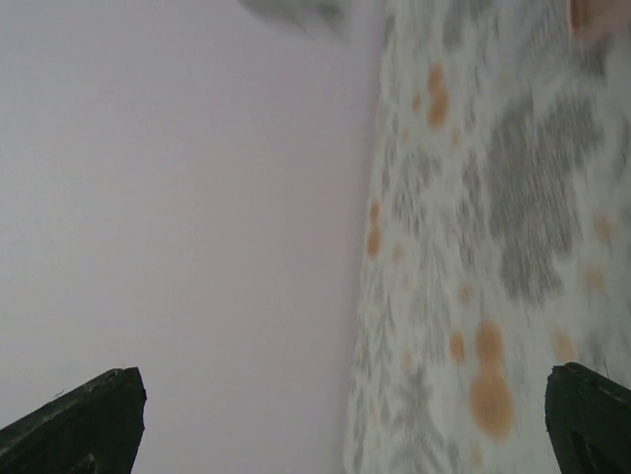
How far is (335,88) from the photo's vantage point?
57.9cm

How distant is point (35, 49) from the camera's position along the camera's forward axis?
0.46m

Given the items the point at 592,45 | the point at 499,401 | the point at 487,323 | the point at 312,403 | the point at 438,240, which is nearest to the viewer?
the point at 592,45

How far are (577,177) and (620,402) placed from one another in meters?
0.22

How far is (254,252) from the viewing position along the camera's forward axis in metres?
0.53

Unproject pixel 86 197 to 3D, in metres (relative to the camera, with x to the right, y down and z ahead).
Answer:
(-0.246, -0.043, 0.469)

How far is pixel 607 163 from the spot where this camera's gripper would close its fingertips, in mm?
222

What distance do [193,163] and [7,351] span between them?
26.8cm

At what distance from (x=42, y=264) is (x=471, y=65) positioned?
46.3 centimetres

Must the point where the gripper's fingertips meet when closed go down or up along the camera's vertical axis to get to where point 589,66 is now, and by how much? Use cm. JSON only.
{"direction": "up", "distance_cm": 13.8}

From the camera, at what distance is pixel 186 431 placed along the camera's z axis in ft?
1.60

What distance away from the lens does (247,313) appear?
52.0cm

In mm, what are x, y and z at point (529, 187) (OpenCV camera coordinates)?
(147, -34, 285)

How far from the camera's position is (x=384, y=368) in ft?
1.48

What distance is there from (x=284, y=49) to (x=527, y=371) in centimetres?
47.4

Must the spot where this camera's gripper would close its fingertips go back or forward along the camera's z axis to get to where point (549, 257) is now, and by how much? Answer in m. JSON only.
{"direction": "forward", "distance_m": 0.167}

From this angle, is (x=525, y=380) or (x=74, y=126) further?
(x=74, y=126)

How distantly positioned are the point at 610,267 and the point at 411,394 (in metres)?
0.23

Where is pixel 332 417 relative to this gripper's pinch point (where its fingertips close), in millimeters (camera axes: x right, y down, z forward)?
(16, 196, 451)

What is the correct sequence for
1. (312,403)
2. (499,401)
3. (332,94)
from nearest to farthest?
(499,401) < (312,403) < (332,94)

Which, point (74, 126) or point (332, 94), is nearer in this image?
point (74, 126)

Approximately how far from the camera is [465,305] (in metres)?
0.34

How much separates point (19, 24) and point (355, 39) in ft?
1.30

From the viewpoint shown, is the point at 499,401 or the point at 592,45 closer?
the point at 592,45

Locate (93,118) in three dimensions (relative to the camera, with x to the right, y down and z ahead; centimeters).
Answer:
(-24.3, -12.9, 47.6)

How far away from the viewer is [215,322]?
506 mm

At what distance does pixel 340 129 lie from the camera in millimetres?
577
